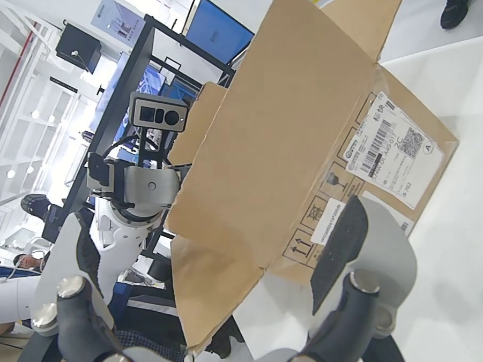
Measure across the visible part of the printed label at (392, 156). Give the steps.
Actual size ≈ 7.9 cm
Edges: (376, 185), (413, 122)
Size in the image = √((413 - 376)² + (185 - 122)²) = 73 px
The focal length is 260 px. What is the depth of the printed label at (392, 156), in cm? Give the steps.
Distance = focal length × actual size / size in the image = 260 × 7.9 / 73 = 28.1 cm
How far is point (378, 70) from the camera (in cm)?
24.6
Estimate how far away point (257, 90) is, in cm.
22.3
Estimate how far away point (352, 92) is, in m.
0.244
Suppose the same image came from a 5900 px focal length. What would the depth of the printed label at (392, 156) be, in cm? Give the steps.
Distance = focal length × actual size / size in the image = 5900 × 7.9 / 73 = 638.5 cm
